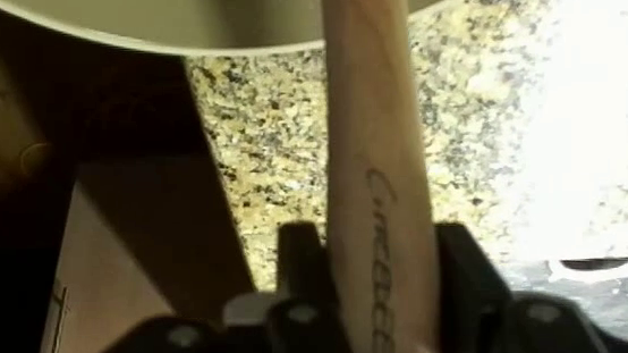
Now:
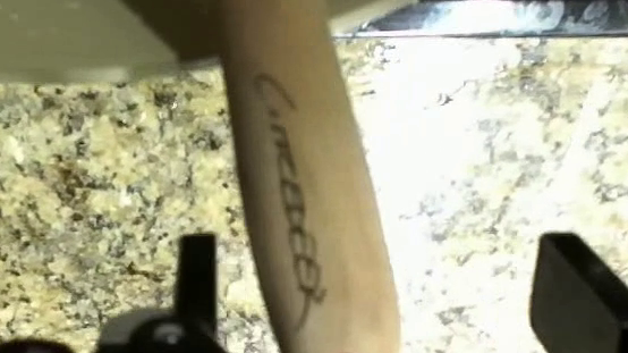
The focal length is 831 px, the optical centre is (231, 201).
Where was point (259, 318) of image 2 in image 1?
[494, 103]
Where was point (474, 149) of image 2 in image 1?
out of view
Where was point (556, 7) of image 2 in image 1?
out of view
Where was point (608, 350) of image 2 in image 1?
on the gripper
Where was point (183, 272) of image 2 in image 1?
moved
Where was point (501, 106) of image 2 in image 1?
out of view
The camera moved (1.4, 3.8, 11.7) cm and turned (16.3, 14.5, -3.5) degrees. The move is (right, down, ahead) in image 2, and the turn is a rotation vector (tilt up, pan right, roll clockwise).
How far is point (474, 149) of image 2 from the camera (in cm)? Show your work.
Same point in image 1: out of view, so can't triangulate
Depth by eye: about 37.6 cm
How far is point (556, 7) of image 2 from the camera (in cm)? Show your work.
Same point in image 1: out of view, so can't triangulate
Depth by eye: about 26.8 cm
